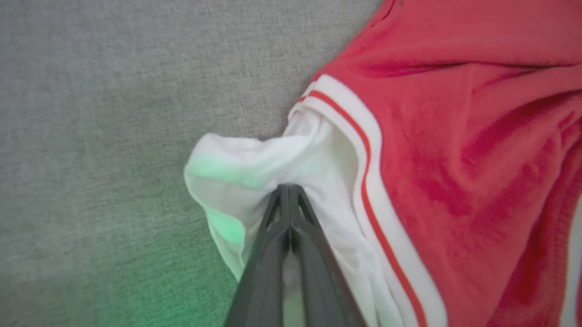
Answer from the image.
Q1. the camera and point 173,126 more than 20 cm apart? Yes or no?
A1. no

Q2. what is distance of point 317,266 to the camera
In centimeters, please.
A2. about 6.2 cm

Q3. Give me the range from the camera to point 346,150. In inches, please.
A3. about 3.7 in

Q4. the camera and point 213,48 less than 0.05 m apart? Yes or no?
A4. no

